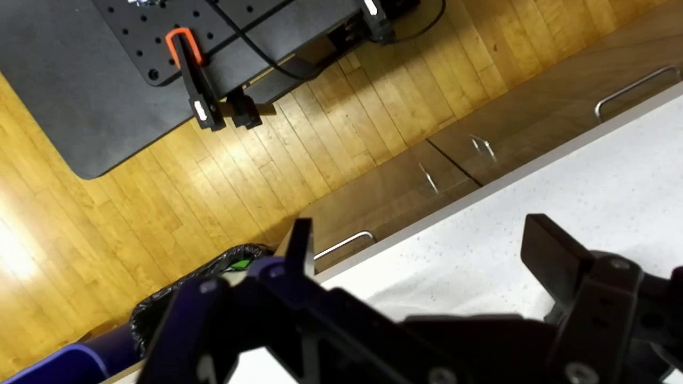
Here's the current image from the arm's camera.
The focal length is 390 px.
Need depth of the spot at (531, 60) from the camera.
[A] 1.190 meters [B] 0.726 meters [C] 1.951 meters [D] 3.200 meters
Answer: [A]
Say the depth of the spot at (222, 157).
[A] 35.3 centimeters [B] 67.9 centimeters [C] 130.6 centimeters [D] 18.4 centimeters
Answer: [C]
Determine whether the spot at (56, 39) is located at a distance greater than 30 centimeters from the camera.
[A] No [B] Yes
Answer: [B]
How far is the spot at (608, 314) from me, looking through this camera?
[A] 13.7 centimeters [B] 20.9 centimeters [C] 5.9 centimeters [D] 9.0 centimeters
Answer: [D]
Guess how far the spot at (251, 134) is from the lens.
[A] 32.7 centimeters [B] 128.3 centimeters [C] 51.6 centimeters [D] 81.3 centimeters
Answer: [B]
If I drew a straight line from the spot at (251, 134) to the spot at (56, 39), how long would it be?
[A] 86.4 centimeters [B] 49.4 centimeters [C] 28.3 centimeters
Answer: [A]
